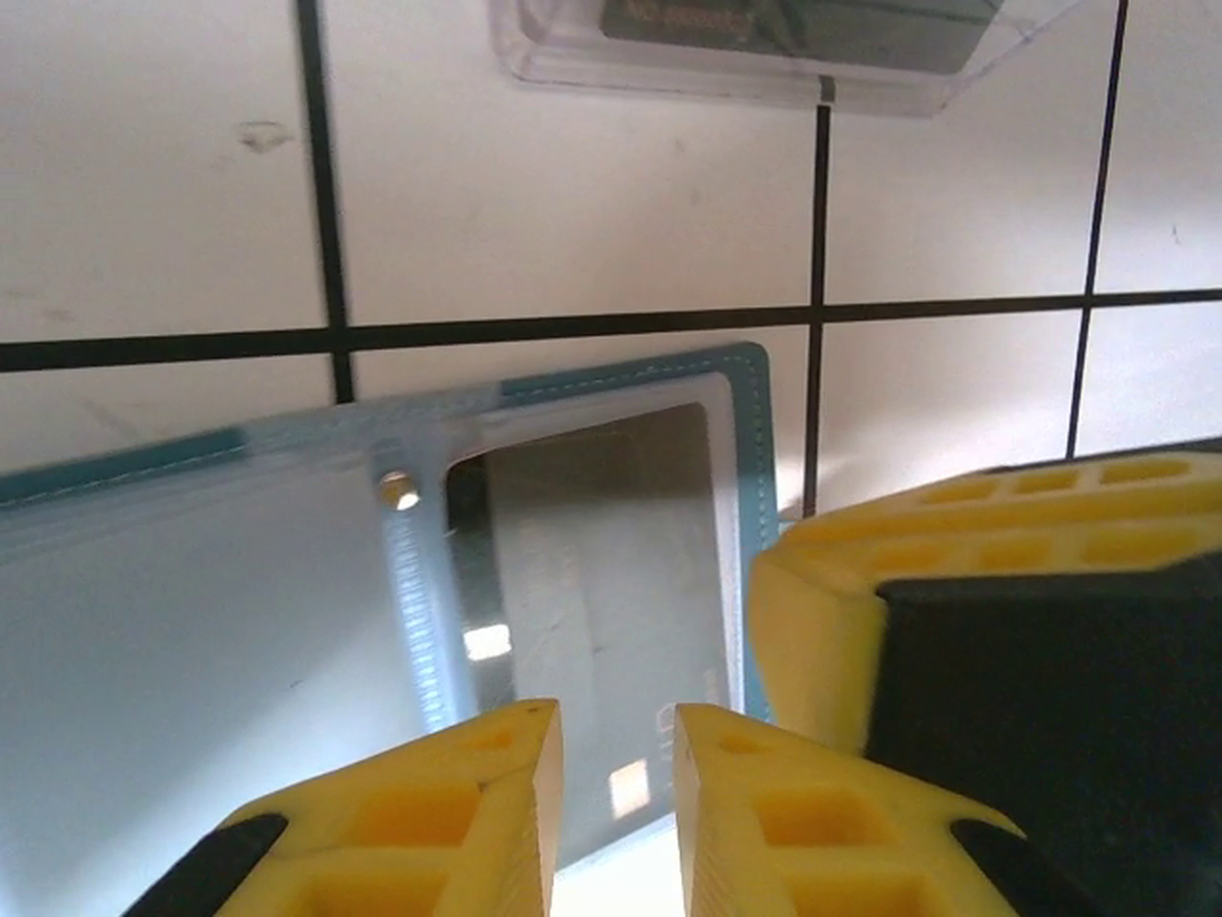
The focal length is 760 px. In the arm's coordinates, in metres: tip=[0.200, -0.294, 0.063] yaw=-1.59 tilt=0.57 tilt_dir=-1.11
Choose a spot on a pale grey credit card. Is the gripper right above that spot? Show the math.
Pale grey credit card: pixel (592, 554)
Where the gripper would land: (482, 606)
Error right in the image: about 0.022 m
Error up in the image: about 0.006 m
Image right, in the arm's axes = (cos(yaw), sin(yaw)) = (cos(-1.59), sin(-1.59)) = (-0.019, -1.000)
Image up, in the arm's axes = (-sin(yaw), cos(yaw)) = (1.000, -0.019)
Move = error right * image right + error up * image up = 0.022 * (-0.019, -1.000) + 0.006 * (1.000, -0.019) = (0.006, -0.022) m
New position = tip + move = (0.200, -0.294) + (0.006, -0.022) = (0.206, -0.316) m
Length of the move = sqrt(0.006^2 + (-0.022)^2) = 0.023 m
Lined up (within 0.02 m)? 0.023 >= 0.02, so no
